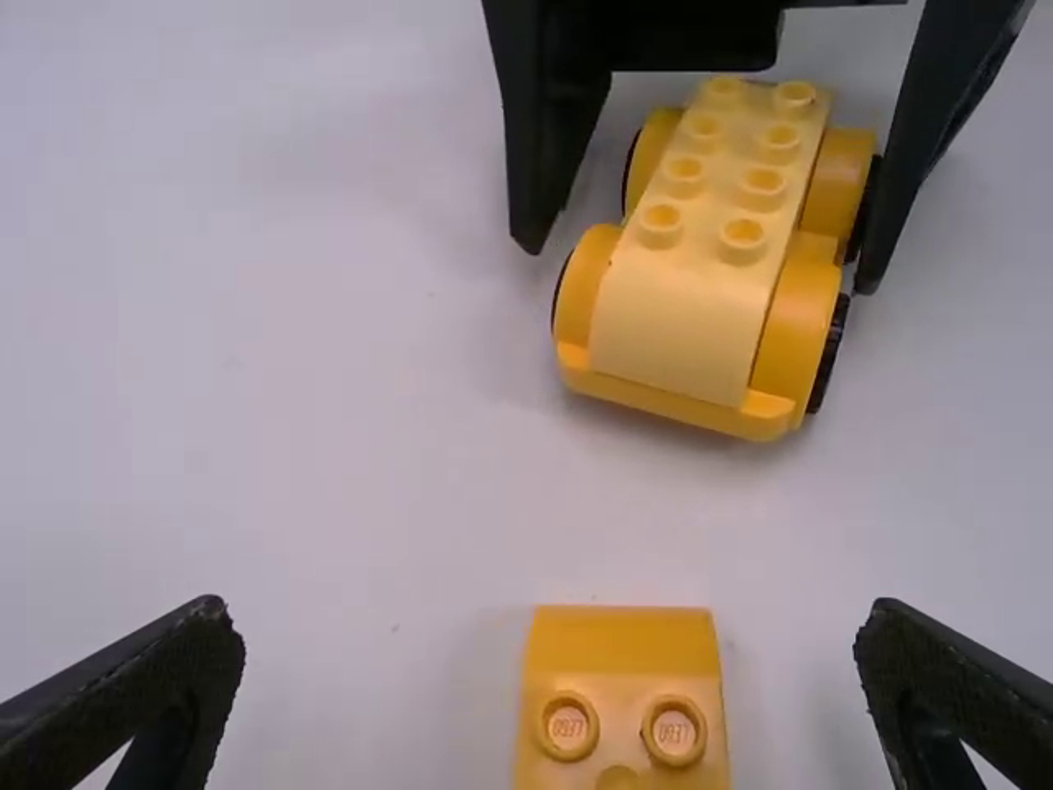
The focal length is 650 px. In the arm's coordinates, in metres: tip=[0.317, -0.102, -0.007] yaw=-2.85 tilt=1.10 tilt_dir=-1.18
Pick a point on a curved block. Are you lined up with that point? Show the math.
Curved block: at (626, 700)
Where the gripper would land, going straight down: (558, 655)
Offset right in the picture ≈ 0.010 m
Offset up in the picture ≈ -0.007 m
Picture right, in the arm's axes = (cos(yaw), sin(yaw)) = (cos(-2.85), sin(-2.85)) = (-0.958, -0.287)
Picture up, in the arm's axes = (-sin(yaw), cos(yaw)) = (0.287, -0.958)
Move = offset right × picture right + offset up × picture up = 0.010 × (-0.958, -0.287) + (-0.007) × (0.287, -0.958) = (-0.012, 0.004) m
Target = tip + move = (0.317, -0.102) + (-0.012, 0.004) = (0.305, -0.098) m
Distance to move = √((-0.012)² + 0.004²) = 0.013 m
Lined up (within 0.02 m)? 0.013 < 0.02, so yes
